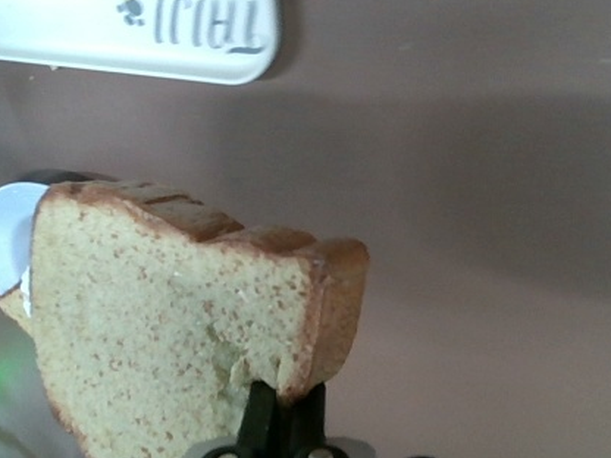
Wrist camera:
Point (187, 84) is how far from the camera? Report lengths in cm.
36.4 cm
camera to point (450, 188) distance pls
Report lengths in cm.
32.2 cm
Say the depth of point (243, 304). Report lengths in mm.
154 mm
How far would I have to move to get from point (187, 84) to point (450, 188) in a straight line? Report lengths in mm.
178 mm
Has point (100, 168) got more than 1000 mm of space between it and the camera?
No
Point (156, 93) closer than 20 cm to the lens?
No
